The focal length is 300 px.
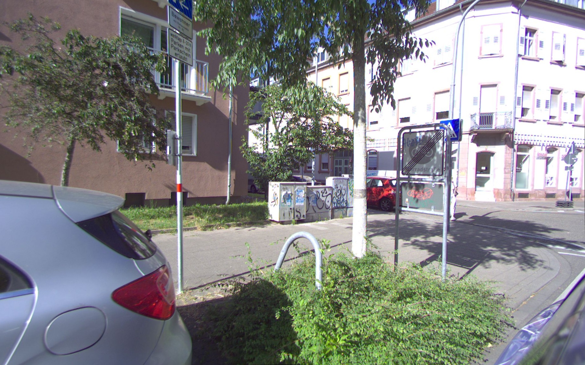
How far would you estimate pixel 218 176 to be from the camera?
11.1 metres

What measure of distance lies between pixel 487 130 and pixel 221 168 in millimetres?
16810

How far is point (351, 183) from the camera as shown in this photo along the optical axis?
397 inches

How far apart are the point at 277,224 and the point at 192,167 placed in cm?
407

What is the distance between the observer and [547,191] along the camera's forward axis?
64.3ft

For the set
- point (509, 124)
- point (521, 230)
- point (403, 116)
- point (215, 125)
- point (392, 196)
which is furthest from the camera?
point (403, 116)

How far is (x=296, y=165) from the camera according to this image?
10.1m

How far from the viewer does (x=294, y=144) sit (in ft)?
33.8

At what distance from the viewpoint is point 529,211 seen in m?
13.8

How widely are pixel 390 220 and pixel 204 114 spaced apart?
23.5ft

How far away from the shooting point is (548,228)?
9.17 meters

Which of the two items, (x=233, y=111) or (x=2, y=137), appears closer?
(x=2, y=137)

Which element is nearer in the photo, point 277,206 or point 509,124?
point 277,206

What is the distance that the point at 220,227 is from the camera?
7398 millimetres

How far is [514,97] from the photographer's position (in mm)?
18471

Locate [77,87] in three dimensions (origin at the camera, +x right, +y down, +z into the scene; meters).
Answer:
(-3.78, -1.58, 5.42)

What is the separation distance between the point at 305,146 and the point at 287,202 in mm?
2671

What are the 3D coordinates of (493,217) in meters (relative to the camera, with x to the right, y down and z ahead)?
(7.80, 1.39, 11.52)

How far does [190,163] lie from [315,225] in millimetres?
5000

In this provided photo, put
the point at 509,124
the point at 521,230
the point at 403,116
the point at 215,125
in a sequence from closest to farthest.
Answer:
1. the point at 521,230
2. the point at 215,125
3. the point at 509,124
4. the point at 403,116

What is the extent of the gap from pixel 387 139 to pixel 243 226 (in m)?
19.0

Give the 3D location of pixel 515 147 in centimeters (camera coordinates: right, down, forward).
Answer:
(1391, -188, 1859)

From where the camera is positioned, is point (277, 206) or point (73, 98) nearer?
point (73, 98)
